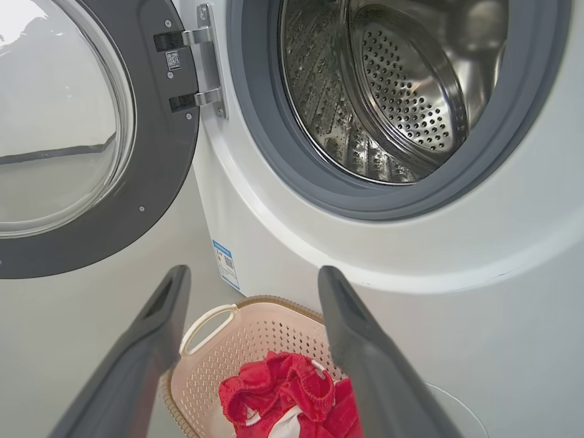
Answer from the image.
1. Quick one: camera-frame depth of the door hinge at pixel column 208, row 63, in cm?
about 40.1 cm
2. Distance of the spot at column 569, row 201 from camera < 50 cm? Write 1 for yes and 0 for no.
1
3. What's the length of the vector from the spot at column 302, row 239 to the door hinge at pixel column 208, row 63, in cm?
about 26.0 cm
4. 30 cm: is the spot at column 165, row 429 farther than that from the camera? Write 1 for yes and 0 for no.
1
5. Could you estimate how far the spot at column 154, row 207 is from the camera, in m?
about 0.440 m
